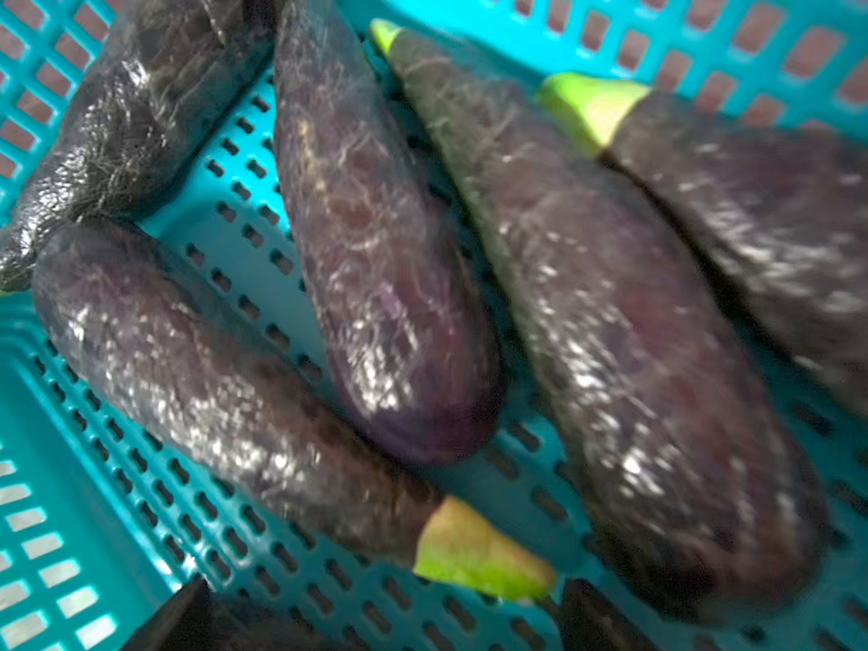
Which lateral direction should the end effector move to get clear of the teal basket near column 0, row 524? right
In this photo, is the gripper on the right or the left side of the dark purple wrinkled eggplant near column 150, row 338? right
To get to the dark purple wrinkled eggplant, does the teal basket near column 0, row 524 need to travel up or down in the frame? up
